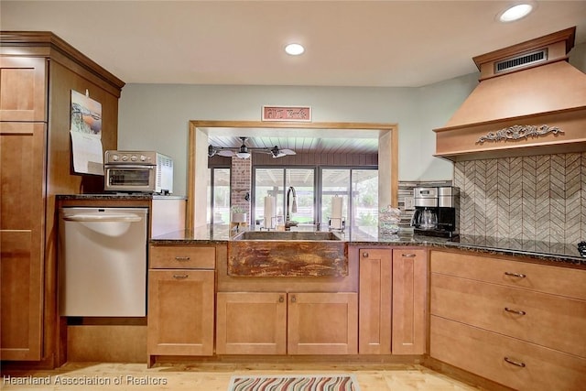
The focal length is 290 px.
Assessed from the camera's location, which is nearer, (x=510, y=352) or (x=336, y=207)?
(x=510, y=352)

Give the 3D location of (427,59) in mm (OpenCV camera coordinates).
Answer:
(1025, -1042, 2178)

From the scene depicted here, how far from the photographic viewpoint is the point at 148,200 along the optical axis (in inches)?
79.4

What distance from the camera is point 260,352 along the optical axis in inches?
77.0

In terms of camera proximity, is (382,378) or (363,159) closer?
(382,378)

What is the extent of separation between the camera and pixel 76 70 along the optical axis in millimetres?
2115

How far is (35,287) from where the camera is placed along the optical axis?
1879mm

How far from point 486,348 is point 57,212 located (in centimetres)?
293

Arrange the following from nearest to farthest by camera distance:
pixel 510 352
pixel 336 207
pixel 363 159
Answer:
pixel 510 352 < pixel 336 207 < pixel 363 159

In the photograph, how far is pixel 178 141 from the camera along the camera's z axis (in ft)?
8.84

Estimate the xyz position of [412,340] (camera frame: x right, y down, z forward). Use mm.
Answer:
(828, 1002, 1975)

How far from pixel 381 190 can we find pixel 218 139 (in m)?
3.15

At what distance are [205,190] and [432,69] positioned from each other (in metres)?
2.36

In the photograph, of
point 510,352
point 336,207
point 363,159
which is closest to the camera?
point 510,352

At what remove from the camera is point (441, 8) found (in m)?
1.61

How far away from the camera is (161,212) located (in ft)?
7.04

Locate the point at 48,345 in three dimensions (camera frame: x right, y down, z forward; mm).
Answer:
(-1635, 1006, 1910)

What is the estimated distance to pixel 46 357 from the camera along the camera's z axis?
191 cm

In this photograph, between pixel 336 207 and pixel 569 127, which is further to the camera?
pixel 336 207

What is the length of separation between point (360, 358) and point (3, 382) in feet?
7.69

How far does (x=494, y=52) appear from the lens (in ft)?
6.60

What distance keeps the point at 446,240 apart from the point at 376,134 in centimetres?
129

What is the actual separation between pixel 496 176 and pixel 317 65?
1682 mm
